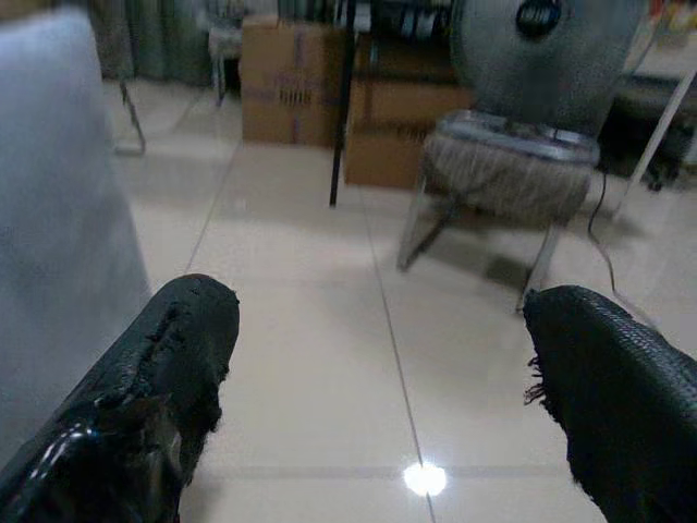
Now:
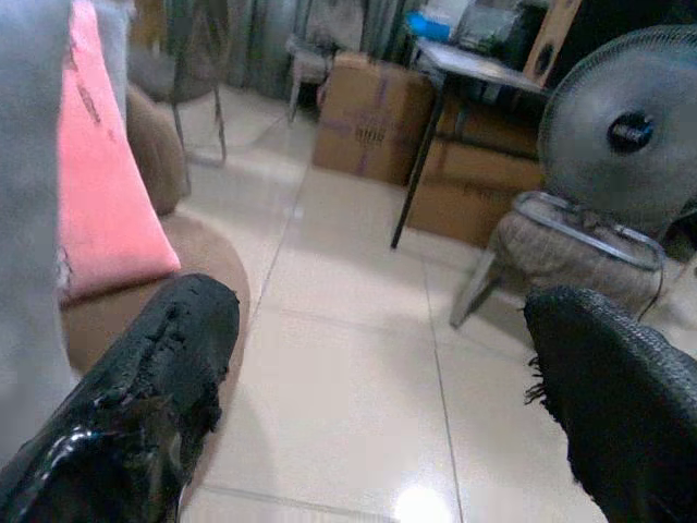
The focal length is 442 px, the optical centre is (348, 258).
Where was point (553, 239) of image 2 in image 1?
[481, 149]
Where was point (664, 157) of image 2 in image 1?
[578, 35]
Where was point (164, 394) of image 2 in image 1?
on the gripper
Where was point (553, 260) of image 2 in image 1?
[484, 172]
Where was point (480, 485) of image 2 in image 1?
[439, 421]
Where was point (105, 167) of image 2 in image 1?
out of view
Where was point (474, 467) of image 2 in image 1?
[431, 404]
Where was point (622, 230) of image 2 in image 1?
[555, 135]
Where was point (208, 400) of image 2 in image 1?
on the gripper
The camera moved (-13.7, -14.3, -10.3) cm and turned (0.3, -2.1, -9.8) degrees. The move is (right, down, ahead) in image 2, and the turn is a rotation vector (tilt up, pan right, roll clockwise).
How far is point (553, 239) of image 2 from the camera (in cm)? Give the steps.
Same point in image 1: (481, 149)
Lens distortion: small
With the camera's turn undone = (481, 149) rotated by (-0.3, 2.1, 9.8) degrees = (515, 176)
Parallax in y = 176 - 239 = -63 px
Pixels from centre = 176 - 258 = -82 px
Depth = (focal length * move down - pixels from centre * move ahead) / parallax = (442 * (-14.3) - (-82) * (-10.3)) / (-63) = (-6320.6 - 844.6) / (-63) = -7165.2 / (-63) = 113.7 cm
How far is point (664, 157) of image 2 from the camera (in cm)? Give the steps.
Same point in image 1: (578, 35)
Lens distortion: small
With the camera's turn undone = (578, 35) rotated by (-0.3, 2.1, 9.8) degrees = (634, 78)
Parallax in y = 78 - 157 = -79 px
Pixels from centre = 78 - 258 = -180 px
Depth = (focal length * move down - pixels from centre * move ahead) / parallax = (442 * (-14.3) - (-180) * (-10.3)) / (-79) = (-6320.6 - 1854) / (-79) = -8174.6 / (-79) = 103.5 cm
